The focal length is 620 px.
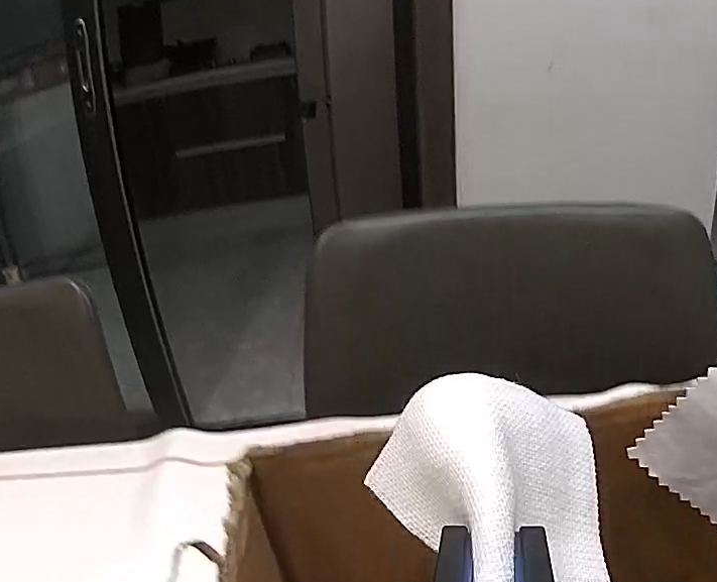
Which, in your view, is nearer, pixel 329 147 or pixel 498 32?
pixel 498 32

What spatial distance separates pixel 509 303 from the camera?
50.6 cm

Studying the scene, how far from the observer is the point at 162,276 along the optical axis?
2.608 metres

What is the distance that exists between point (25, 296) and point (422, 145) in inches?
33.48

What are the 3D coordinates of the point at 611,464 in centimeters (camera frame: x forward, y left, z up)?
(20.9, -9.3, -6.3)

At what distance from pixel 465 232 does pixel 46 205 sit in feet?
3.941

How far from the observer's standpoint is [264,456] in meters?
0.200

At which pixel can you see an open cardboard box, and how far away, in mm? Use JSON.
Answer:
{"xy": [297, 560], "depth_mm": 222}

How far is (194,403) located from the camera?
5.685 ft

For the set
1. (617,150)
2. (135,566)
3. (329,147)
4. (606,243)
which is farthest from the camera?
(329,147)

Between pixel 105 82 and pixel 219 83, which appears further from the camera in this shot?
pixel 219 83

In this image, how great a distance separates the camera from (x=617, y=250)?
1.637ft

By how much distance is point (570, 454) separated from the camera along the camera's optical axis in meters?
0.139

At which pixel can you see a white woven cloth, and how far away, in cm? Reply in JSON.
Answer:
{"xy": [499, 469], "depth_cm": 12.1}

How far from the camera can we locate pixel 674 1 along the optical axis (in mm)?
1024

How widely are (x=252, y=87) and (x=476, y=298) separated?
9.021ft

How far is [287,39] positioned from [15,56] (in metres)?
2.121

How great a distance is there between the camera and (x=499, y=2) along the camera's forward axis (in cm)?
105.7

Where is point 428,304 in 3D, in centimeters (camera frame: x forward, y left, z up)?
(51.1, -5.7, -1.1)
